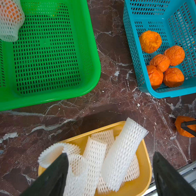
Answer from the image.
So is the orange at pixel (x=184, y=120) left of the fingers, or right of them? Tell me briefly. Right, I think.
Please tell me the depth of the orange at pixel (x=184, y=120) as seen from the camera. Tell me briefly. 14.3 inches from the camera.
